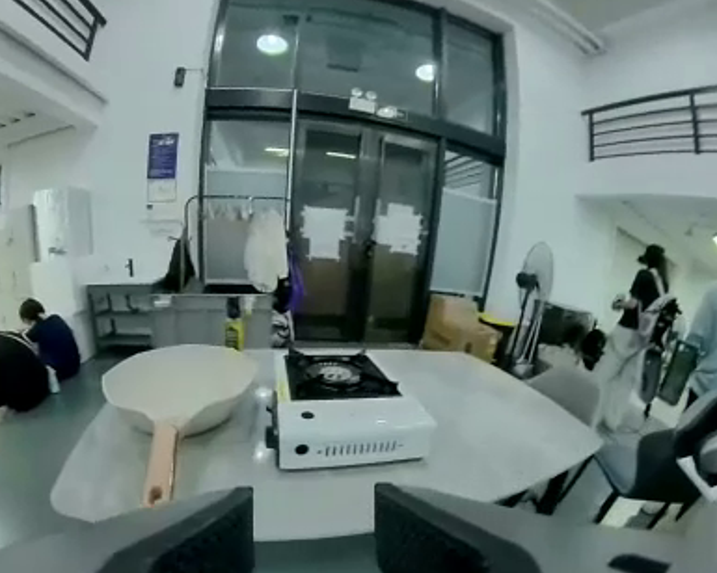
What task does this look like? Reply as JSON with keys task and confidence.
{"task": "probably moving the pan onto the burner", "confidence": "medium"}

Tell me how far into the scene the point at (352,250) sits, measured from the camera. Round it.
11 ft

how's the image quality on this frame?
It's evenly lit but a bit soft and low-res, with strong wide-angle distortion toward the edges.

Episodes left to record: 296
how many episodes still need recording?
There are 296 episodes left to record.

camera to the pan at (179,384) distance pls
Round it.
2 ft

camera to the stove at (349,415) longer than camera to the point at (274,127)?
no

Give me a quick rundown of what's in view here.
A white table holds a pale frying pan and a white portable burner with a black top, with two dark gripper fingers at the bottom edge. Behind it are tall glass doors with papers stuck on them, a clothes rack, cardboard boxes and a standing fan. A few people are around the room, some low down on the left and others on the right.

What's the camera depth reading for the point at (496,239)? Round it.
12 ft

